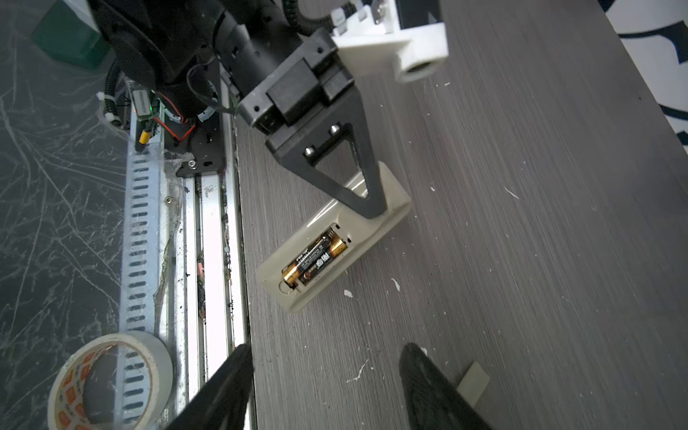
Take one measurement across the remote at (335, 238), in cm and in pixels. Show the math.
Actual size ≈ 4.9 cm
Edge pixels: (314, 215), (355, 260)
Apparent size = √((355 - 314)² + (260 - 215)²) = 61 px
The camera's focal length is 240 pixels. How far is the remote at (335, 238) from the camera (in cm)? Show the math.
Depth = focal length · actual size / apparent size = 240 · 4.9 / 61 = 19.3 cm
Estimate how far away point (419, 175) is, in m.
0.339
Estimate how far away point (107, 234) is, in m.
0.278
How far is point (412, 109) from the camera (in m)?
0.368
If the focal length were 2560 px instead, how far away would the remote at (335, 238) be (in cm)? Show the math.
Depth = focal length · actual size / apparent size = 2560 · 4.9 / 61 = 205.6 cm
